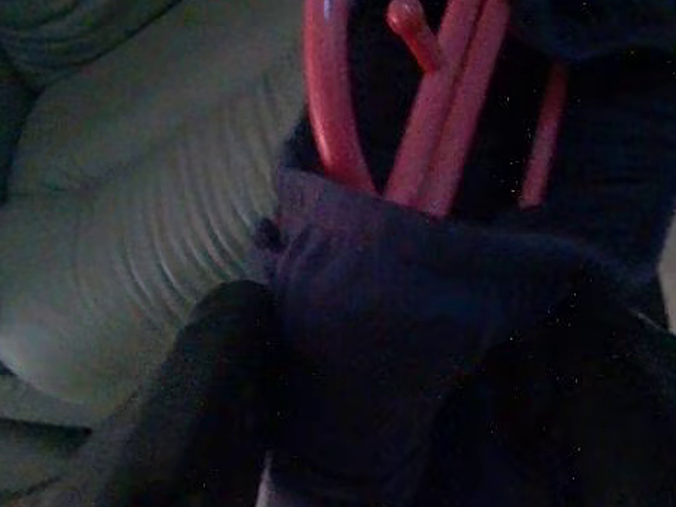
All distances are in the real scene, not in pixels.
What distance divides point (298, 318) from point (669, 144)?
74mm

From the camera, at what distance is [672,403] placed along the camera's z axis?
6.0 cm

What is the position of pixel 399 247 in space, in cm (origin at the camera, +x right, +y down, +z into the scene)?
(0.7, -0.1, 6.7)

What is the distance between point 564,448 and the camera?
0.258ft

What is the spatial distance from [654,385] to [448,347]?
0.024 metres

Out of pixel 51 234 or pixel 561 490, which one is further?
pixel 51 234

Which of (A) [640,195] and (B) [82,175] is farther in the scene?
(B) [82,175]

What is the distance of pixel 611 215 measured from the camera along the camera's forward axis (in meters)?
0.096

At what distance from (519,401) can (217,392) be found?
0.046 m

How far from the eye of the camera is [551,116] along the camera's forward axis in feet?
0.330

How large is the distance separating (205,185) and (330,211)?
53.5cm

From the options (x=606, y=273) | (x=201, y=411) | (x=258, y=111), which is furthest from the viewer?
(x=258, y=111)

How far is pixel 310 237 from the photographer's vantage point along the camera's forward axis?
0.073m

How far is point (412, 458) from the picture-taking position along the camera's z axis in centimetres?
8.2

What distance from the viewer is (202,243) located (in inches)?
23.01

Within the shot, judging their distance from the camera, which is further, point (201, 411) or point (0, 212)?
point (0, 212)

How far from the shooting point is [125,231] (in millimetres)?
613

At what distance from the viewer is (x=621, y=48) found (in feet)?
0.338

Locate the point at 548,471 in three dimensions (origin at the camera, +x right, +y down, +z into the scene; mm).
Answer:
(31, 32, 84)

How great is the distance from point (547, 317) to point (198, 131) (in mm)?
603

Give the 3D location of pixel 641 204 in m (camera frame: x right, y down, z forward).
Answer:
(0.052, -0.009, 0.098)

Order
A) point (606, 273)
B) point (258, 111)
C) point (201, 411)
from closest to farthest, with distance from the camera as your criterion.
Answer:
point (201, 411) < point (606, 273) < point (258, 111)

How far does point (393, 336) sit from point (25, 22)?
95.8 centimetres
